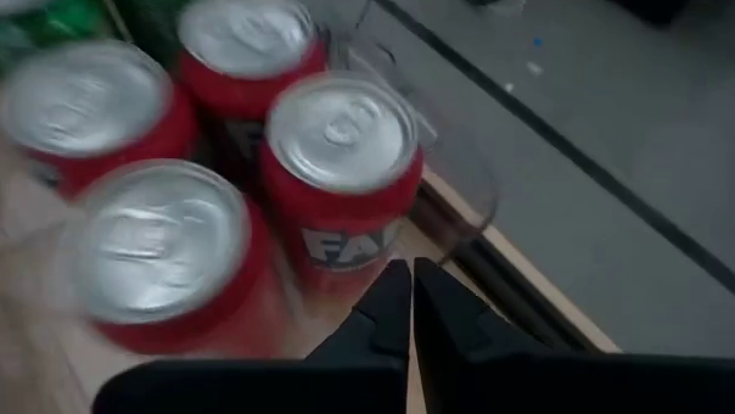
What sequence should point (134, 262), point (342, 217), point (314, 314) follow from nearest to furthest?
point (134, 262)
point (342, 217)
point (314, 314)

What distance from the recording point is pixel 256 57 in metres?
0.157

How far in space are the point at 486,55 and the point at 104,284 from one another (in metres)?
1.764

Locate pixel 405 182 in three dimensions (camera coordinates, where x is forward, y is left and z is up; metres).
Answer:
(0.144, -0.014, 0.009)

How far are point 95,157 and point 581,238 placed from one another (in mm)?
1392

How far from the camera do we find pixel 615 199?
1.365 metres

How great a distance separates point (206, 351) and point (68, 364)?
151 mm

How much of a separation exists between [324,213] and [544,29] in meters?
1.977

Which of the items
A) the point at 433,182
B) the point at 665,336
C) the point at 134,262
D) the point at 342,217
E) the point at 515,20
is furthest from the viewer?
the point at 515,20

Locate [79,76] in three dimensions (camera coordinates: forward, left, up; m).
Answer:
(0.145, 0.108, 0.049)

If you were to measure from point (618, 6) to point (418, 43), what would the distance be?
3.499ft

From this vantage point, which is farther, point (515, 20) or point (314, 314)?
point (515, 20)

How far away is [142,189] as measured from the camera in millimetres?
125

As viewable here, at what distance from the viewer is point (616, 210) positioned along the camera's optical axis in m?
1.344

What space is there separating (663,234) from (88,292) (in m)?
1.608

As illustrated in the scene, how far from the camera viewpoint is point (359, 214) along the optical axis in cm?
13.8

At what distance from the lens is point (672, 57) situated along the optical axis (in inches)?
68.94

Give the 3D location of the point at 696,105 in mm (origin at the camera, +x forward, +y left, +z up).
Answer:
(1622, -1349, 416)

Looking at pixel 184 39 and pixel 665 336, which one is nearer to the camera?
pixel 184 39

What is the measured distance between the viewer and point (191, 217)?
122mm

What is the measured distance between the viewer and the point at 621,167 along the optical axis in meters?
1.432

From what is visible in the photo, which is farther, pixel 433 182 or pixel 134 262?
pixel 433 182

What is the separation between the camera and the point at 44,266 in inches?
9.28
